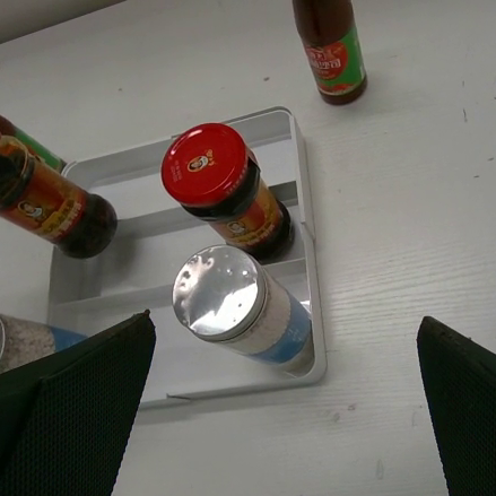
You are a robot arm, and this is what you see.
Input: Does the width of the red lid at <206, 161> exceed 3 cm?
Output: yes
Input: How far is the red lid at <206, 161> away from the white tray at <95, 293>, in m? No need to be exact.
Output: The distance is about 0.24 m.
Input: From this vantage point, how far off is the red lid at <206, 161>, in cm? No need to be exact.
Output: Approximately 31 cm.
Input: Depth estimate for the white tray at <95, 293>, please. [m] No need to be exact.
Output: 0.47 m, roughly.
